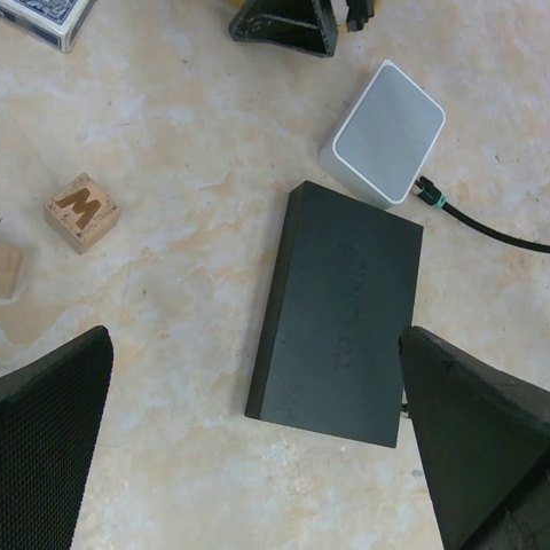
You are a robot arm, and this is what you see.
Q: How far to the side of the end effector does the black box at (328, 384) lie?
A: Right 4.5 cm
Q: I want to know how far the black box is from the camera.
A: Around 31.2 cm
